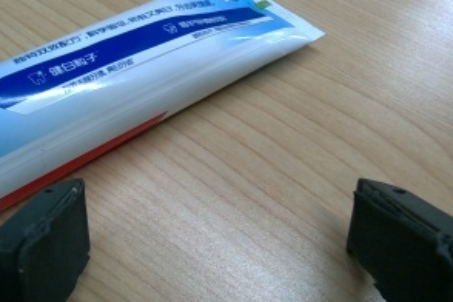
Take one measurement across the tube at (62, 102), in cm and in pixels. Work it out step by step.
Actual size ≈ 3.8 cm
Edges: (34, 50), (93, 159)
Apparent size = √((93 − 34)² + (159 − 50)²) = 124 px
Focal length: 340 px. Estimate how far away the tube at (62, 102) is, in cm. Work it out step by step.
Distance = focal length × actual size ÷ apparent size = 340 × 3.8 ÷ 124 = 10.4 cm
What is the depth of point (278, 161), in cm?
11.8
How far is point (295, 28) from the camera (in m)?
0.136
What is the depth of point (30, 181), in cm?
10.1
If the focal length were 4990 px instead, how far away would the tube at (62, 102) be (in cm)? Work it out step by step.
Distance = focal length × actual size ÷ apparent size = 4990 × 3.8 ÷ 124 = 152.9 cm
